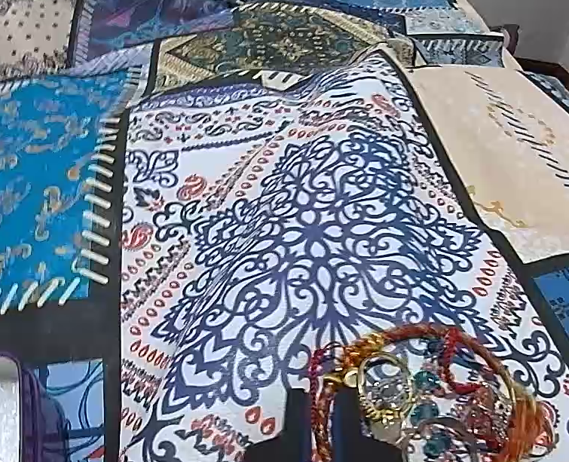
### Order the surface at (x=390, y=402) and the surface at (x=166, y=172) by distance to the camera: which is closest?
surface at (x=390, y=402)

### Distance from camera to the surface at (x=561, y=258): does it exceed 2.9 in?
yes

### If I drew a straight line from the surface at (x=166, y=172) to the surface at (x=561, y=258), how long would it be, in inches? Just the number.
7.6

### what depth is the surface at (x=163, y=267) at
Answer in inches. Just the number.
7.8

